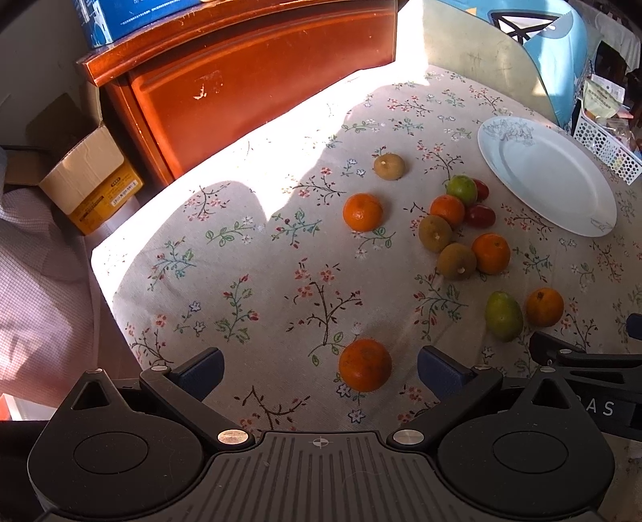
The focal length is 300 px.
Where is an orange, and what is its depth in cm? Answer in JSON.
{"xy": [364, 361], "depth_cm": 16.1}
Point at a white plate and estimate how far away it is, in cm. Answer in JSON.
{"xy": [542, 167], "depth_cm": 26.9}
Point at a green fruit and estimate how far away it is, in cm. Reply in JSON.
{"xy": [504, 319], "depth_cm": 17.0}
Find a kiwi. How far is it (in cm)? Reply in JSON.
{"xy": [458, 262], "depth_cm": 19.7}
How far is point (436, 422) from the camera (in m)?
0.065
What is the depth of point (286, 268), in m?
0.226
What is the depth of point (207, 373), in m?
0.119
